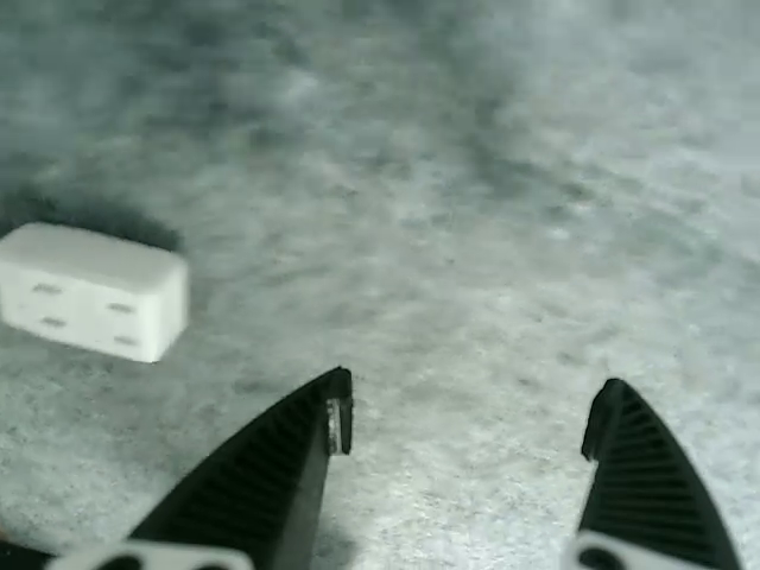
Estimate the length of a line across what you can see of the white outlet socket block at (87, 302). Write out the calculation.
Real span ≈ 3.3 cm
Endpoints: (77, 345), (105, 235)
Span in the image = √((105 − 77)² + (345 − 235)²) = 114 px
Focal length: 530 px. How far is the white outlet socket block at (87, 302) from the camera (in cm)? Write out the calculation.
Depth = focal length × real span / span in the image = 530 × 3.3 / 114 = 15.3 cm
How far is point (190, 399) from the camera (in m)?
0.195
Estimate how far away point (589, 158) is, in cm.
14.3
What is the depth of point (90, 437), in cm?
20.7
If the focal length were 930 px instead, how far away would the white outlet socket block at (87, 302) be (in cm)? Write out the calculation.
Depth = focal length × real span / span in the image = 930 × 3.3 / 114 = 26.9 cm
